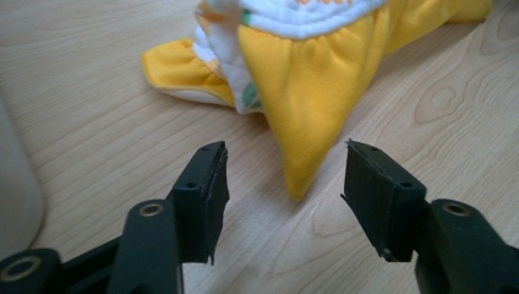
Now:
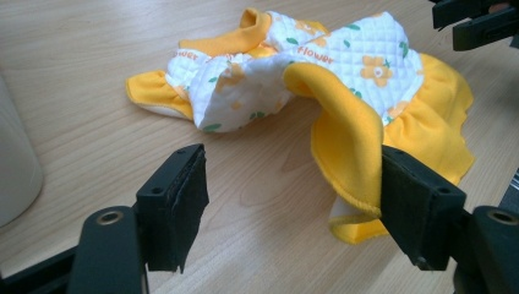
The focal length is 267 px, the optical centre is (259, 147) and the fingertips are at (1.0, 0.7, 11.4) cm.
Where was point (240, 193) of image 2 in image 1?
[313, 214]
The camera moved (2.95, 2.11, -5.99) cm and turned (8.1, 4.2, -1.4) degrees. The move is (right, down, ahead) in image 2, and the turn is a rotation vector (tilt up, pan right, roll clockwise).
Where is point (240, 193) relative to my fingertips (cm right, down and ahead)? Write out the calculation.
Same point in image 1: (313, 214)
Lens distortion: small
Without the rotation = (313, 214) rotated by (-8.1, -4.2, 1.4) degrees = (293, 256)
Parallax in y = 256 - 193 = 63 px
Pixels from centre = 256 - 147 = 109 px
Depth = (focal length * move down - pixels from centre * move ahead) / parallax = (267 * 2.11 - 109 * (-5.99)) / 63 = (563.37 - (-652.91)) / 63 = 1216.28 / 63 = 19.3 cm
Right of the camera = (x - centre x) * depth / focal length = (240 - 259) * 19.3 / 267 = -1.4 cm
Down from the camera = (y - centre y) * depth / focal length = (193 - 147) * 19.3 / 267 = 3.3 cm
From the fingertips = (right, down, depth) - fingertips = (-1.4, 3.3, 19.3) - (1.0, 0.7, 11.4) = (-2.4, 2.6, 7.9) cm
Would the fingertips close on that exact spot? no
